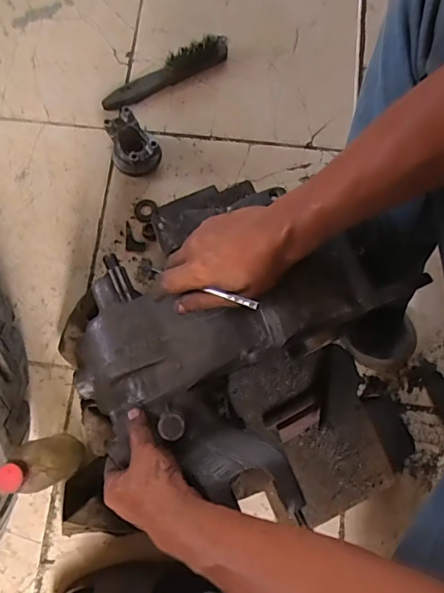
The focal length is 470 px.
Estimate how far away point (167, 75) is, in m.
0.786
